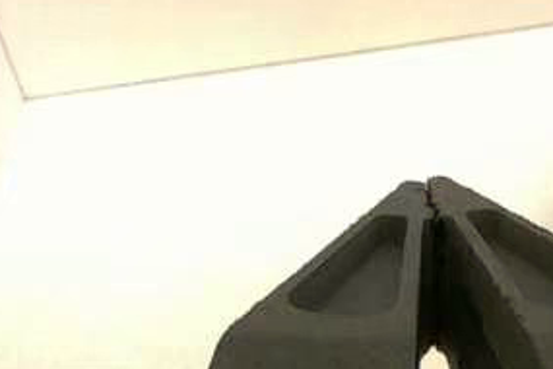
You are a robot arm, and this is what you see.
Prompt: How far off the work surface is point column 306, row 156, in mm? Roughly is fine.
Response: Its height is 0 mm.

